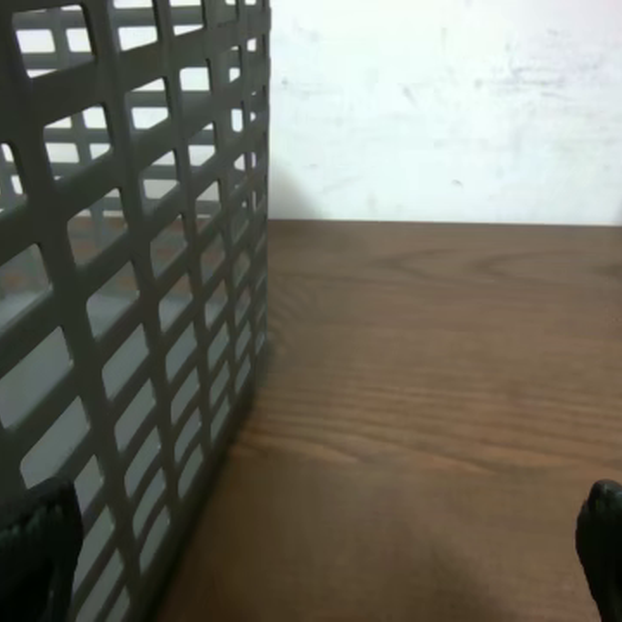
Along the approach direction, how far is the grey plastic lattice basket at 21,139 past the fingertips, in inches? It's 1.8 in.
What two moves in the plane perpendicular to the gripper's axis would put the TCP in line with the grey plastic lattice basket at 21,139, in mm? It's 61 mm to the left and 54 mm up in the gripper's frame.
